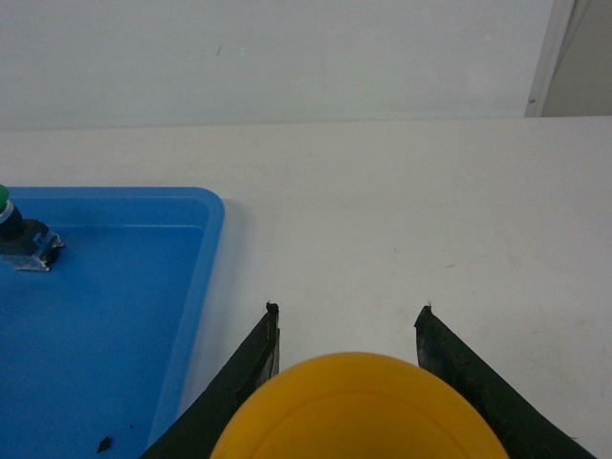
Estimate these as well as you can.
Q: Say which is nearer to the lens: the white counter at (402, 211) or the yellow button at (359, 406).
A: the yellow button
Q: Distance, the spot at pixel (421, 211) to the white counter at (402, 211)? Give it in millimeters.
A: about 18 millimeters
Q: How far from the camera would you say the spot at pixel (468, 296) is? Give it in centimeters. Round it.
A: about 30 centimeters
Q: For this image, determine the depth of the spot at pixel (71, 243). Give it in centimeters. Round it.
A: about 35 centimeters
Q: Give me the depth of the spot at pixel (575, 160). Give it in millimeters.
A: about 396 millimeters
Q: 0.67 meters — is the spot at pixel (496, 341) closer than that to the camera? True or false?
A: true
